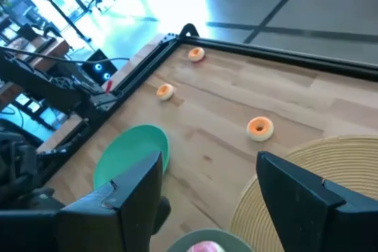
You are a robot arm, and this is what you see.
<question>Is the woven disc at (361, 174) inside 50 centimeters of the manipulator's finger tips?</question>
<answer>yep</answer>
